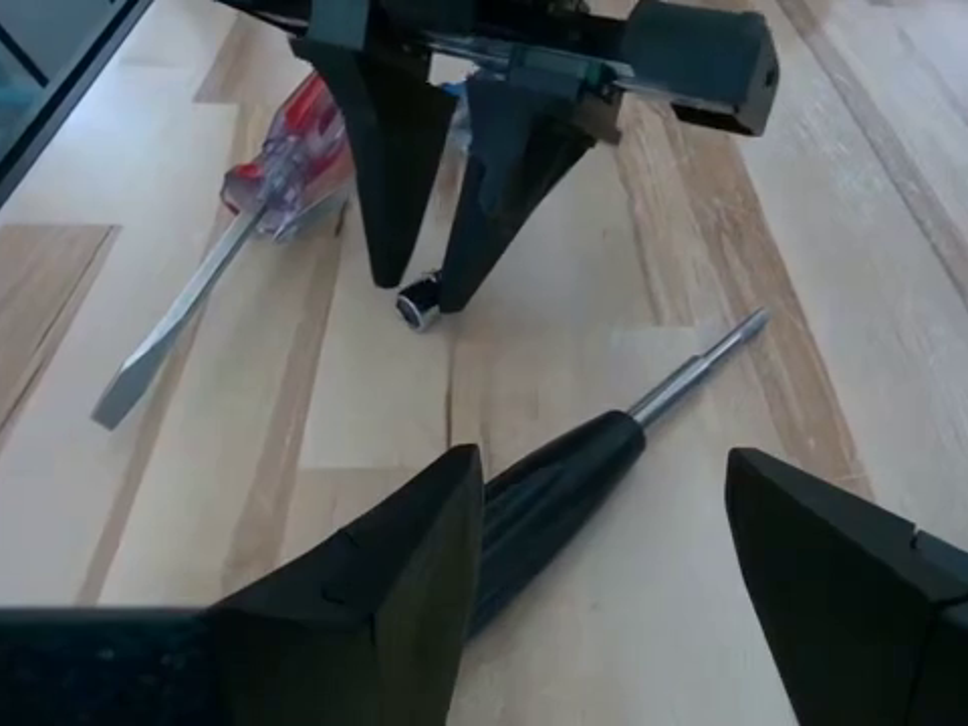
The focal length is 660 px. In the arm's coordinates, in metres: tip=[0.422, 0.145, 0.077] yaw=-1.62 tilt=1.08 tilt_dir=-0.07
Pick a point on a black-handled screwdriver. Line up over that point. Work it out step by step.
Black-handled screwdriver: at (545, 495)
Going straight down, the gripper lands at: (578, 640)
Error right in the image: about -0.010 m
Error up in the image: about 0.031 m
Image right, in the arm's axes = (cos(yaw), sin(yaw)) = (cos(-1.62), sin(-1.62)) = (-0.049, -0.999)
Image up, in the arm's axes = (-sin(yaw), cos(yaw)) = (0.999, -0.049)
Move = error right * image right + error up * image up = -0.010 * (-0.049, -0.999) + 0.031 * (0.999, -0.049) = (0.031, 0.008) m
Target = tip + move = (0.422, 0.145) + (0.031, 0.008) = (0.453, 0.153) m
Length of the move = sqrt(0.031^2 + 0.008^2) = 0.032 m
Lined up to begin with (within 0.02 m)? 0.032 >= 0.02, so no
